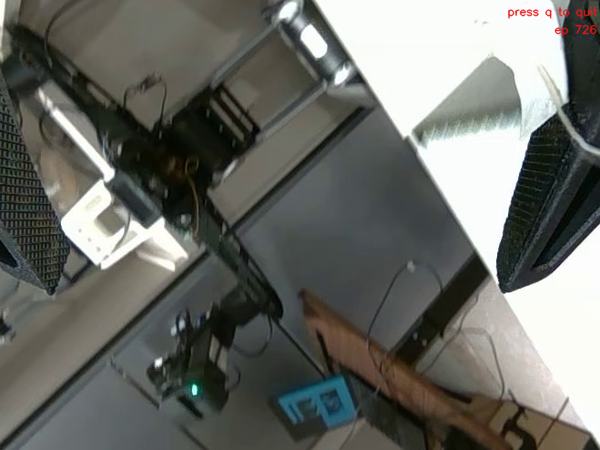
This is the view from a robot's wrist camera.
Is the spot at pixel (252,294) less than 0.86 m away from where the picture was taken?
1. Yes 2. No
2
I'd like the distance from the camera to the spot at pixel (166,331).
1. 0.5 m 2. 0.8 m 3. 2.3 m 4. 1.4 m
4
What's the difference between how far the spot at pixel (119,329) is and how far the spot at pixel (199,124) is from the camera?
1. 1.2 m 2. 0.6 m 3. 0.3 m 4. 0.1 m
3
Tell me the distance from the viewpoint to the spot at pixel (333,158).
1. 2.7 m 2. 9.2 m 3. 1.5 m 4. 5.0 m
3
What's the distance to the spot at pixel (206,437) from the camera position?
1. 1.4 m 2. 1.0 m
1
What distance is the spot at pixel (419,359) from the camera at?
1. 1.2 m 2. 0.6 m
1
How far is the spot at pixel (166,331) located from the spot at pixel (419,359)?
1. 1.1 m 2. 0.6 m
2
